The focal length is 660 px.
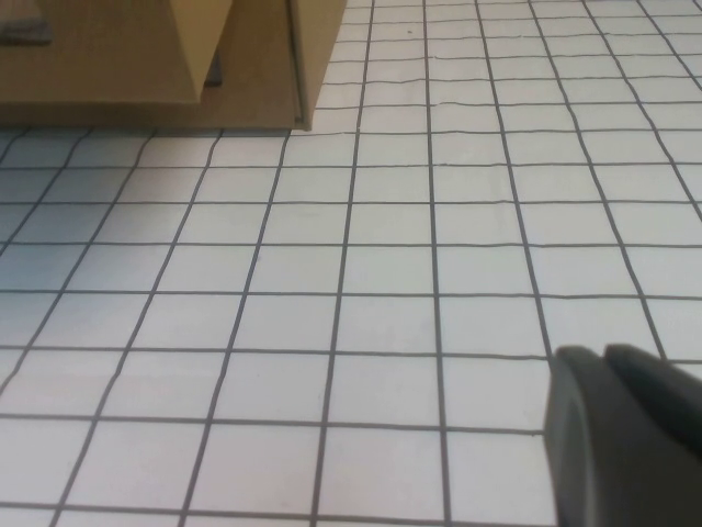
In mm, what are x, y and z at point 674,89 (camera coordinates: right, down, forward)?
(235, -129, 473)

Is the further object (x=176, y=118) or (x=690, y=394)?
(x=176, y=118)

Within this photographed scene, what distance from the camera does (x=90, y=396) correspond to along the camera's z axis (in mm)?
288

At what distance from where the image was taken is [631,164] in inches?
15.88

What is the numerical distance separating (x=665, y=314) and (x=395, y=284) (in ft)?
0.41

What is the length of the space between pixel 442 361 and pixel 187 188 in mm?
203

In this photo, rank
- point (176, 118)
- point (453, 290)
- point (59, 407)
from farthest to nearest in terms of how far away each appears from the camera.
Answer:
1. point (176, 118)
2. point (453, 290)
3. point (59, 407)

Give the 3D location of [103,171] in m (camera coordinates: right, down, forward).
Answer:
(-0.153, -0.064, 0.428)

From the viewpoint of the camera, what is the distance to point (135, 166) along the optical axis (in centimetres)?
43.1

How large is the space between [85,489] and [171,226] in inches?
6.50

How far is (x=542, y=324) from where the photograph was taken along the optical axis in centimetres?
30.6

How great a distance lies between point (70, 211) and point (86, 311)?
3.69 inches

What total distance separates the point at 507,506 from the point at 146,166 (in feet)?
1.01

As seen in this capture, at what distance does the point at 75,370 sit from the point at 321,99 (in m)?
0.28

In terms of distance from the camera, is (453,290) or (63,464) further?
(453,290)

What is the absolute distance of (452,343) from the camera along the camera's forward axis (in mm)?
300

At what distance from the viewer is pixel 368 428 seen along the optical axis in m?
0.27

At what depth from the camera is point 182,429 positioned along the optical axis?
0.27 m

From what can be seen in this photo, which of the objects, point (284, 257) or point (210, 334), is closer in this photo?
point (210, 334)

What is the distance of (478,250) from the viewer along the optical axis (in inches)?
13.70

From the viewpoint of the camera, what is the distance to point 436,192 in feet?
1.28

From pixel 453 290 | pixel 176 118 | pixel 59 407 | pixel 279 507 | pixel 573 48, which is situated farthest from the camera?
pixel 573 48

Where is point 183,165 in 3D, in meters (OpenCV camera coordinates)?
(-0.102, -0.068, 0.429)
